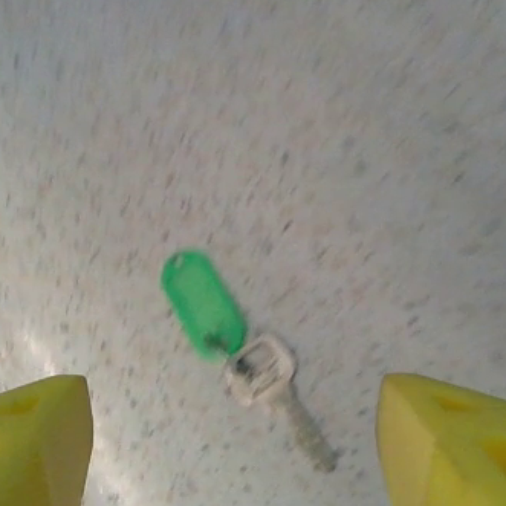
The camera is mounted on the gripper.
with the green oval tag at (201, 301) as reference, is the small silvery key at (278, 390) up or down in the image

Down

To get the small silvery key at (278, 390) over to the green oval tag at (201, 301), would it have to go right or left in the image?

Left

